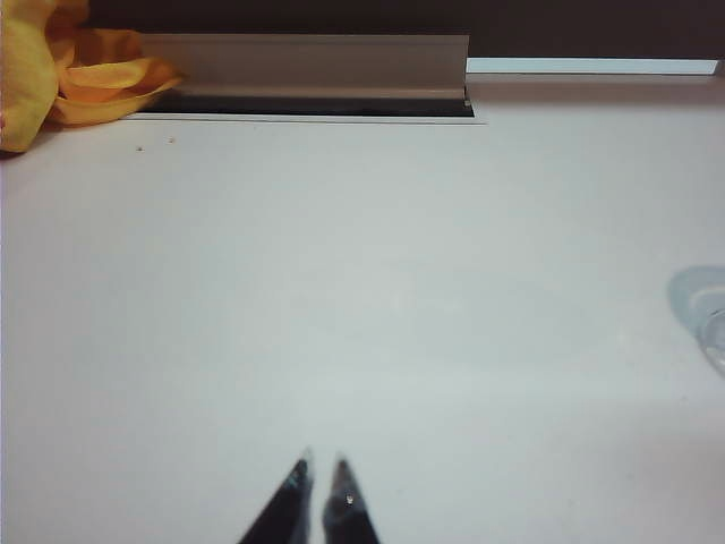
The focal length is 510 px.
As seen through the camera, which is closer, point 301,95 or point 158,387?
point 158,387

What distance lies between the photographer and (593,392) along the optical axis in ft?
0.82

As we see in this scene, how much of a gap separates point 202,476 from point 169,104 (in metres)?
0.44

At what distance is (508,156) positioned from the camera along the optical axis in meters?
0.45

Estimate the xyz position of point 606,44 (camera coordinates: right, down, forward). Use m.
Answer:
(0.264, -0.257, 0.582)

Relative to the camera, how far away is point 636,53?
1.928ft

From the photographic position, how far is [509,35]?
22.77 inches

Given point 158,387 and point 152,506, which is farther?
point 158,387

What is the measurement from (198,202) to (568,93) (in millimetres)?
416

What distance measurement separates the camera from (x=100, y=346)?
27.5cm

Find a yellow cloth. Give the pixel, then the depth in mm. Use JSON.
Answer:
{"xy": [68, 74], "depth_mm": 493}

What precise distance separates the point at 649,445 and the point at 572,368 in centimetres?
4.9

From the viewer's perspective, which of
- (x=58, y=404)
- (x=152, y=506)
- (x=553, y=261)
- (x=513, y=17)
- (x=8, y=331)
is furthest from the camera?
(x=513, y=17)

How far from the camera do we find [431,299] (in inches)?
11.95

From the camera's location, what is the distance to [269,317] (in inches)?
11.48

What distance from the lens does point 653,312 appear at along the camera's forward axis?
0.29 meters

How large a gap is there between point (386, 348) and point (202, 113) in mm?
371

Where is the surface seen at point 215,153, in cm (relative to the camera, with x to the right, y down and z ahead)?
(-13.8, -10.6, 45.5)
